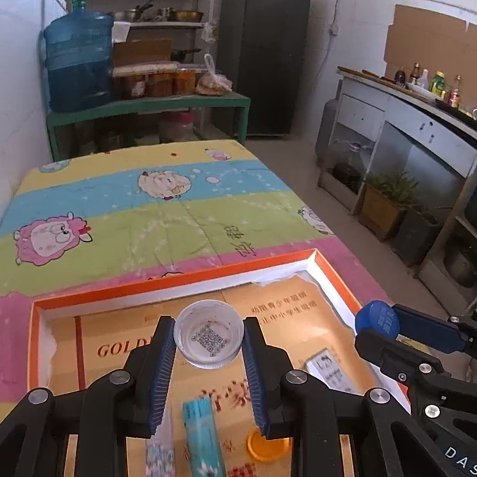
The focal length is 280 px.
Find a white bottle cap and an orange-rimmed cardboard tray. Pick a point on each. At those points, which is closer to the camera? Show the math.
White bottle cap: pixel (209, 338), depth ≈ 11.9 cm
Orange-rimmed cardboard tray: pixel (171, 293), depth ≈ 26.6 cm
Depths: 11.9 < 26.6
Closer to the camera: white bottle cap
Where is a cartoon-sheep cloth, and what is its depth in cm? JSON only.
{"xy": [149, 210], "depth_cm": 39.0}
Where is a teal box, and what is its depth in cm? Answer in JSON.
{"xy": [205, 448], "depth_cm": 16.0}
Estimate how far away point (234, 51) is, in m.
1.66
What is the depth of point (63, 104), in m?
0.82
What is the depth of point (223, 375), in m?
0.21
